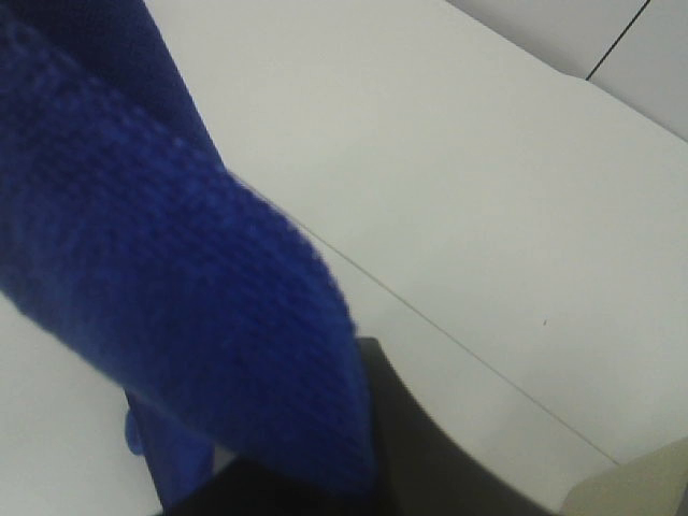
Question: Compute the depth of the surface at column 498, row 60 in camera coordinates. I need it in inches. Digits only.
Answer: 35.2

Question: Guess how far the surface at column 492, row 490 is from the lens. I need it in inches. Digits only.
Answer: 2.6

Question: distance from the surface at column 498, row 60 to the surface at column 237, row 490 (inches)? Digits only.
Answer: 36.6

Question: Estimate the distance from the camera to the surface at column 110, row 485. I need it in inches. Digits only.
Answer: 17.9

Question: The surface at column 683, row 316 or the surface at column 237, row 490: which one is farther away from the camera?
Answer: surface at column 683, row 316

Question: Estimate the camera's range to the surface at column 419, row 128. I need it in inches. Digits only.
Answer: 30.3

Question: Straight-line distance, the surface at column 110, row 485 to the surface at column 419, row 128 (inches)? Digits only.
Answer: 22.4

